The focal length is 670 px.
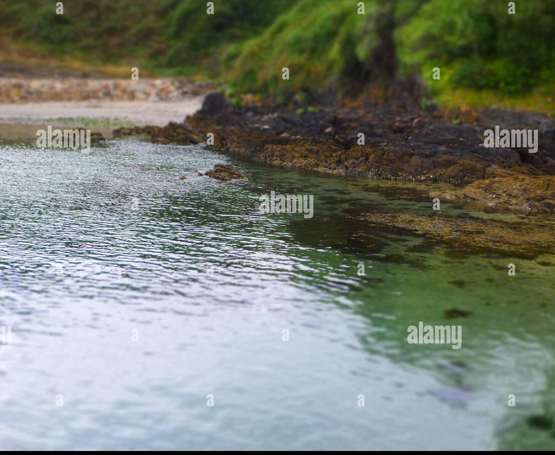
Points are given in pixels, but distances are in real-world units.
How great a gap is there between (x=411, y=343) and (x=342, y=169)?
20.1 meters

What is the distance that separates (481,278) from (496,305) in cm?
166

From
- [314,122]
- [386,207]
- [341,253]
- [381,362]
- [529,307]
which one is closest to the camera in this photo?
[381,362]

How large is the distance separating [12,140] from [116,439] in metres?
38.6

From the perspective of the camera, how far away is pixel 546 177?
24234 millimetres

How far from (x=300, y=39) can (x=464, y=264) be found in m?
39.7

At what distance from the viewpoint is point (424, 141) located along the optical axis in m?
32.6

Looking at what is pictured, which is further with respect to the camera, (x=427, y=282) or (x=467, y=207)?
(x=467, y=207)

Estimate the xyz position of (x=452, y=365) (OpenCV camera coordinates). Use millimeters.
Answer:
(2800, 2205, 10625)

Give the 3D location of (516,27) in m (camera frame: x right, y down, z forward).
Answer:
(13.32, -11.16, 37.00)

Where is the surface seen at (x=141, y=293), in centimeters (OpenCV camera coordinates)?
(-278, 135, 1363)

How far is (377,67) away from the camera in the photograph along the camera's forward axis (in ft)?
148

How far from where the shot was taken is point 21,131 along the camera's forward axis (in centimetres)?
4939

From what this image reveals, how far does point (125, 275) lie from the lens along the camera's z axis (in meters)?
14.7

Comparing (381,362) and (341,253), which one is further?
(341,253)

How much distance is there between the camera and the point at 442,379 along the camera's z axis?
1011 centimetres

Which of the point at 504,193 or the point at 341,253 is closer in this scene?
the point at 341,253

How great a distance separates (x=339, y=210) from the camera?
22.2 meters

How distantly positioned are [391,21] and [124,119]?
87.6ft

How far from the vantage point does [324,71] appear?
4869cm

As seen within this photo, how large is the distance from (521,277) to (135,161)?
77.0 feet

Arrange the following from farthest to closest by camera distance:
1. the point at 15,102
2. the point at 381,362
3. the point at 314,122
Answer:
the point at 15,102, the point at 314,122, the point at 381,362

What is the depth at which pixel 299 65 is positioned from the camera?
51.1 meters
